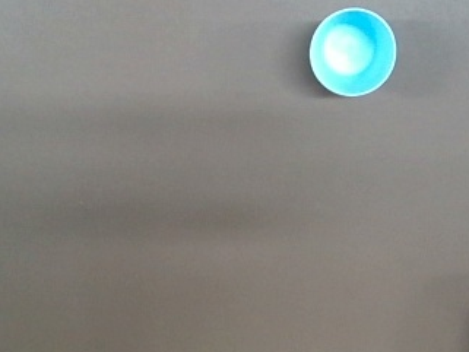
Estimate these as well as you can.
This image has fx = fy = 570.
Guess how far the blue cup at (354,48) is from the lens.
The blue cup at (354,48) sits 55.6 centimetres from the camera.
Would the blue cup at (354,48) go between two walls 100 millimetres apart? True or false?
true
